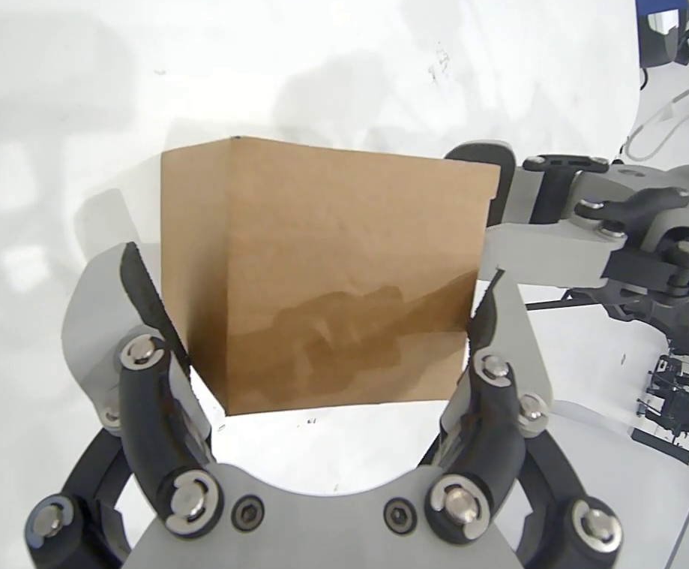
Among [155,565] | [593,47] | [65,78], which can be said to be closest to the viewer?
[155,565]

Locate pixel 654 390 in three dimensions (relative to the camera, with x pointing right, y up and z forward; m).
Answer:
(4.646, -1.592, 5.489)

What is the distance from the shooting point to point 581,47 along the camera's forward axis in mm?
365

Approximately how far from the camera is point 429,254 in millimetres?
112

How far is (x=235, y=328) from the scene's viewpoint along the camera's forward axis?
0.321 feet

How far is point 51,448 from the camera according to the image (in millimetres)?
146

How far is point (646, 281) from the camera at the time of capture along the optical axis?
12.8 cm

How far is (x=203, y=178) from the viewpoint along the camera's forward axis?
102 millimetres

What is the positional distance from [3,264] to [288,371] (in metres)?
0.115

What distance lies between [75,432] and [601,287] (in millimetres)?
225

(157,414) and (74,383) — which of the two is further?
(74,383)

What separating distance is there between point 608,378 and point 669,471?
4.549 metres

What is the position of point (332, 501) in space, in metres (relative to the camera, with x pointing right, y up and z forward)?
(-0.002, -0.037, 0.062)

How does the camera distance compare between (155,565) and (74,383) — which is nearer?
(155,565)

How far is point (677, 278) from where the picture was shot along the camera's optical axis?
0.408 feet

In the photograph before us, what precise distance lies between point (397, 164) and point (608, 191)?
116 millimetres

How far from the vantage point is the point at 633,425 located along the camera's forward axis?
17.679 ft

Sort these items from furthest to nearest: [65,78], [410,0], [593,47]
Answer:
[593,47], [410,0], [65,78]

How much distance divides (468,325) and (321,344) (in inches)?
1.83

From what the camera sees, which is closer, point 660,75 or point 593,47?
point 593,47

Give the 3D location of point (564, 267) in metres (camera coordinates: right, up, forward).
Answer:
(0.079, 0.006, 0.132)

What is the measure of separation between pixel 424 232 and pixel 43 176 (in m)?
0.139

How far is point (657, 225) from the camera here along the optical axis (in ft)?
0.428
